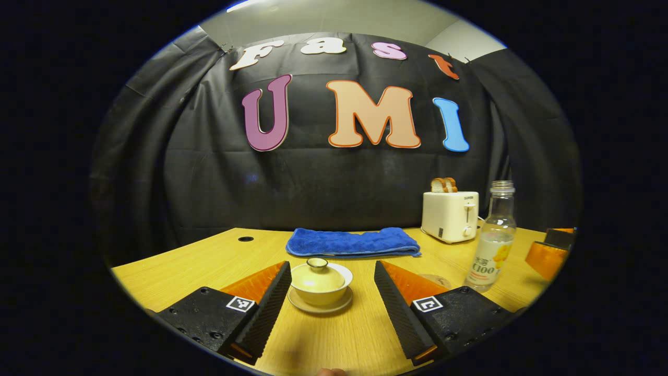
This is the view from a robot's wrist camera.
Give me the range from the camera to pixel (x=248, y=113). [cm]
55.6 centimetres.
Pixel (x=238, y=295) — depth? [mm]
75 millimetres.
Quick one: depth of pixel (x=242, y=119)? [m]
0.577 metres.
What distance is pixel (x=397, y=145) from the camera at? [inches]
21.8 inches.
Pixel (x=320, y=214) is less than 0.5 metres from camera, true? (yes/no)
No.
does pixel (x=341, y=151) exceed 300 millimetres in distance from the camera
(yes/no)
Yes.
